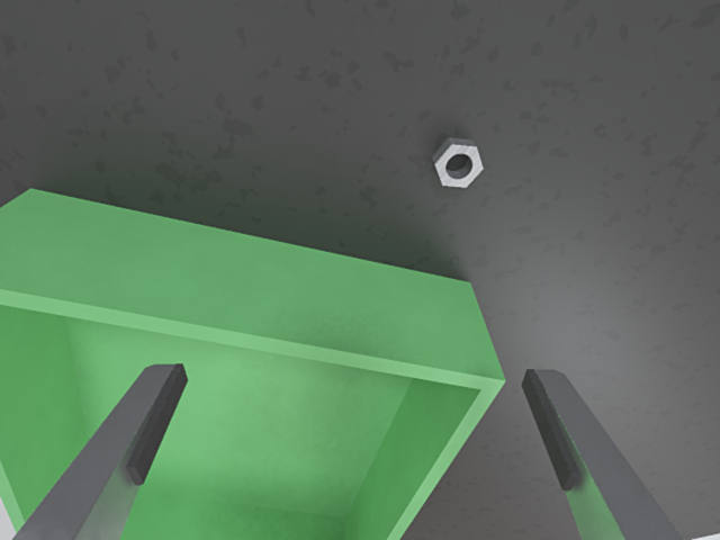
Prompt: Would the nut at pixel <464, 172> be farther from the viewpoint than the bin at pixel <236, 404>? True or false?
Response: False.

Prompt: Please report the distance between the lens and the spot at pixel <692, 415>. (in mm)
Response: The camera is 259 mm from the spot at pixel <692, 415>.

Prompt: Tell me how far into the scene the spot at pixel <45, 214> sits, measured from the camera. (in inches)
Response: Somewhere near 6.4 in.

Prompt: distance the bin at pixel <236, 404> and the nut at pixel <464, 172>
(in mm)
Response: 182 mm or so.

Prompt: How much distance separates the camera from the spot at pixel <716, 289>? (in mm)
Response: Depth: 204 mm.

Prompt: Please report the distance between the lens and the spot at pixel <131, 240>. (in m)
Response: Roughly 0.163 m from the viewpoint.

